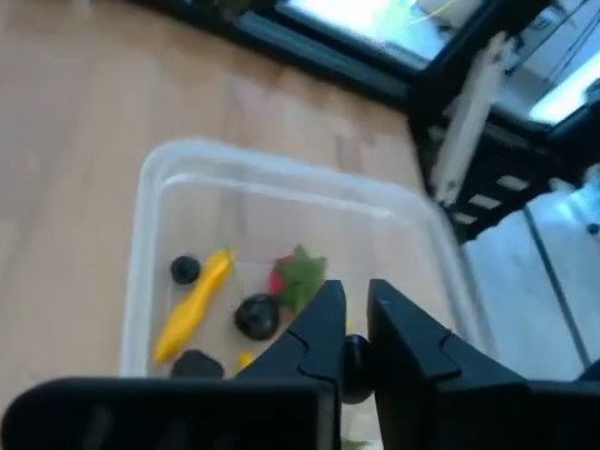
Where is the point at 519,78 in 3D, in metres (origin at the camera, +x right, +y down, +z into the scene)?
(1.351, -0.905, 2.421)

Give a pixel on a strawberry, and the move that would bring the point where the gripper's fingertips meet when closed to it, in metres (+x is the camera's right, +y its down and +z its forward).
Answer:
(299, 278), offset (-0.015, 0.013, 0.141)

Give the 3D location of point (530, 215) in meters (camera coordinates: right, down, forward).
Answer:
(0.921, -0.037, 1.566)

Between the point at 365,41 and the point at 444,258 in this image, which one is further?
the point at 365,41

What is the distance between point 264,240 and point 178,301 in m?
0.075

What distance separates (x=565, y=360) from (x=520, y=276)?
0.288 meters

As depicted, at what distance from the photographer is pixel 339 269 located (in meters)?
0.299

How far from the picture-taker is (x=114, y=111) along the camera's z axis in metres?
0.286

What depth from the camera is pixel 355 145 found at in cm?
37.4

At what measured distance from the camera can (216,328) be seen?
0.234 meters

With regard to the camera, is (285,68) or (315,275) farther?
(285,68)

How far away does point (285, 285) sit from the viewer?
9.76 inches

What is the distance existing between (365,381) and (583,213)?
2094mm

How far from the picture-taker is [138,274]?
9.30 inches

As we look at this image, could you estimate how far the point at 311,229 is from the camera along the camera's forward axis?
306mm

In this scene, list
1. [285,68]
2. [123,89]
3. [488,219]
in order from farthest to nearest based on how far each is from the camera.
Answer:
[488,219]
[285,68]
[123,89]

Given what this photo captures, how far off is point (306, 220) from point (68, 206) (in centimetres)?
15.6

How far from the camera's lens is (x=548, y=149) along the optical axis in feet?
1.559
